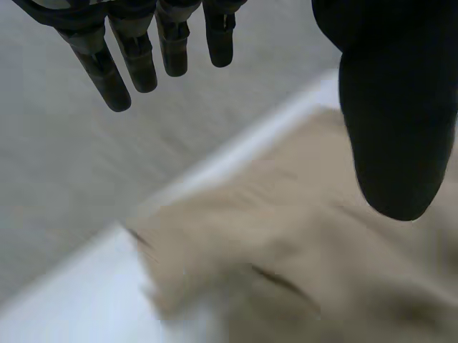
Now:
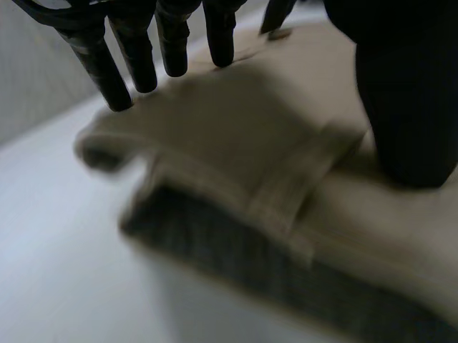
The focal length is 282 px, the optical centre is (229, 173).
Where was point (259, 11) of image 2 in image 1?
[322, 88]
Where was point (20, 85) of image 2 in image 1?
[145, 173]
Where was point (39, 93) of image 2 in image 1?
[158, 178]
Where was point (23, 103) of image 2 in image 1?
[147, 187]
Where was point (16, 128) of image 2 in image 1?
[140, 207]
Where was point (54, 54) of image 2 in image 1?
[168, 147]
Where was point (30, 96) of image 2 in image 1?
[151, 181]
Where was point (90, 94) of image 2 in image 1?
[193, 174]
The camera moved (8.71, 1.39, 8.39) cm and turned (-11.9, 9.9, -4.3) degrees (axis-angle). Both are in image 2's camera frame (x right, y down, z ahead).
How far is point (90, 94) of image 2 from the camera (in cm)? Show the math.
Match in image 1: (193, 174)
Lens distortion: small
With the camera's turn undone = (193, 174) rotated by (11.9, -9.9, 4.3) degrees = (143, 109)
Disparity in x = 143 - 90 = 53 px
Pixels from centre = 143 - 229 = -86 px
Depth = (focal length × move right - pixels from centre × move ahead) / disparity = (282 × 8.71 - (-86) × 8.39) / 53 = (2456.22 - (-721.54)) / 53 = 3177.76 / 53 = 60.0 cm
